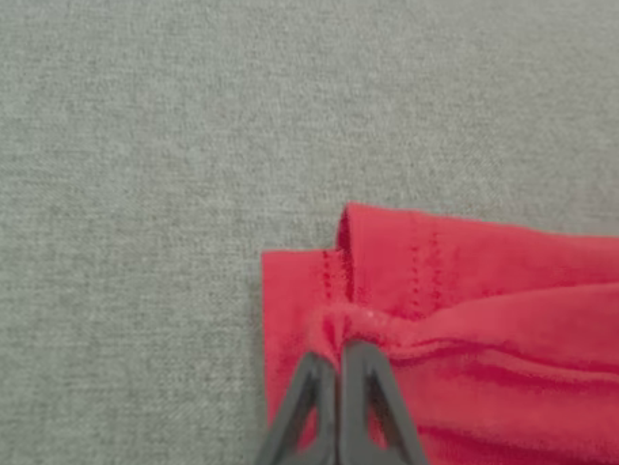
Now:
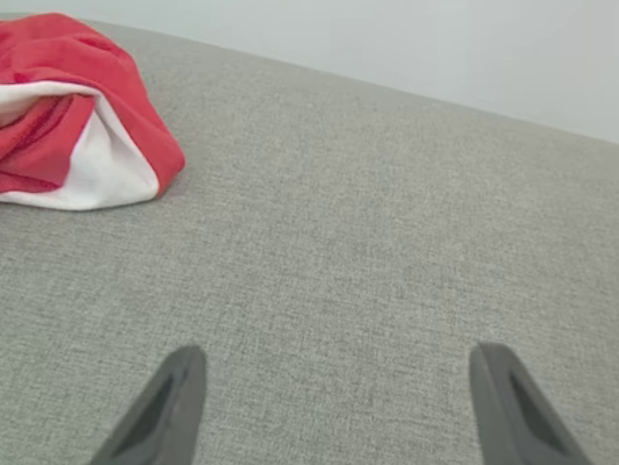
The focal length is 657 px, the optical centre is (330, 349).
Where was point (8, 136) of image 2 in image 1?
out of view
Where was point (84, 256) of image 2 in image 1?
out of view
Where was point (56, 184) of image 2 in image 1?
out of view
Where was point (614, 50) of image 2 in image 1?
out of view
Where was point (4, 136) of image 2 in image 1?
out of view
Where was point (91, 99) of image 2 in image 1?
out of view
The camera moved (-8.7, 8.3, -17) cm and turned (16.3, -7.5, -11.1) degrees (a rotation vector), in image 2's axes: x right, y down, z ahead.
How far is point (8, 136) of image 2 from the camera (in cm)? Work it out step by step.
In image 1: out of view, so can't triangulate
Estimated depth ~ 24.0 cm
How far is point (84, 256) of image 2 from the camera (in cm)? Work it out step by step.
In image 1: out of view, so can't triangulate
Estimated depth ~ 24.1 cm
